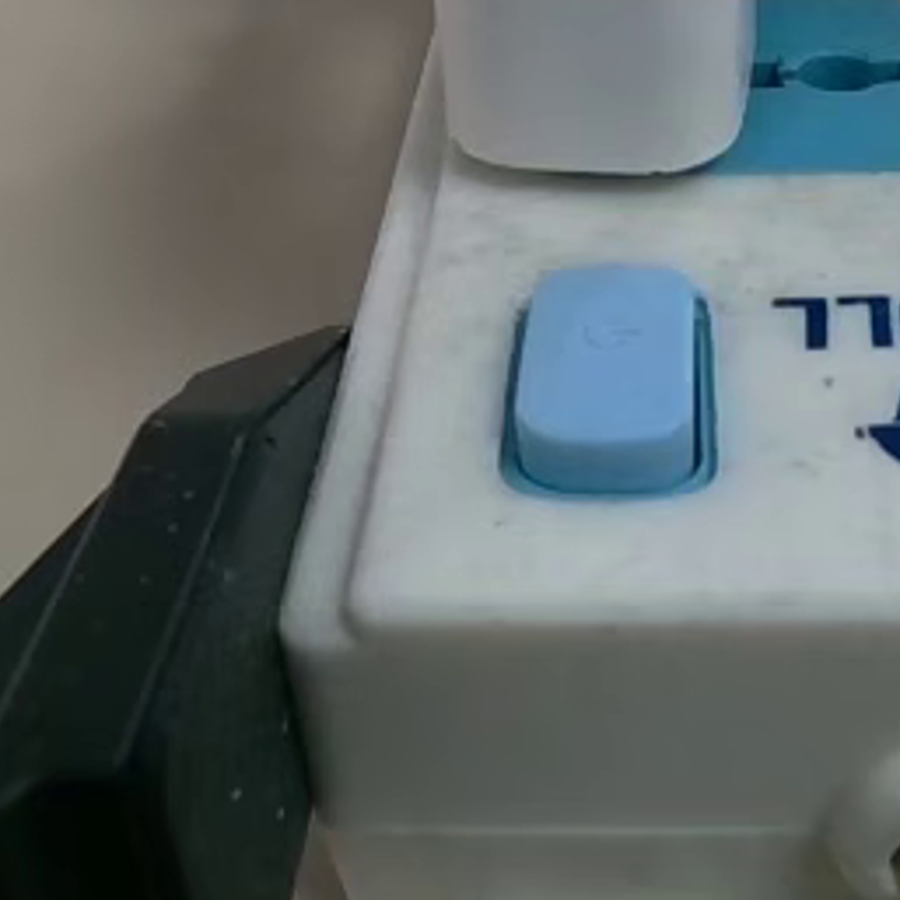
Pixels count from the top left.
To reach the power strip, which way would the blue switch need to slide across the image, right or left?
right
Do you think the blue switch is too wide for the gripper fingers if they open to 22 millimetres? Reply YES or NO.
NO
